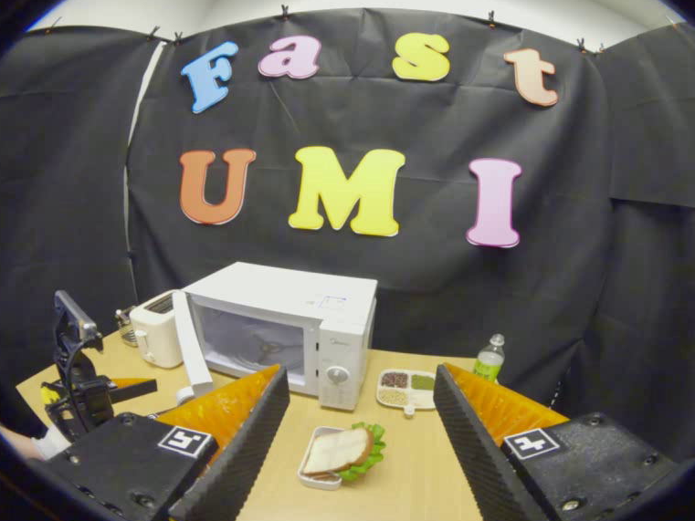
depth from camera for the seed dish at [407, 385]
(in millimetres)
Estimated at 655 millimetres.
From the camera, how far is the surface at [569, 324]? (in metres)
Around 0.780 metres.
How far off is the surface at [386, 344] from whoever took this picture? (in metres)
0.959 metres from the camera.
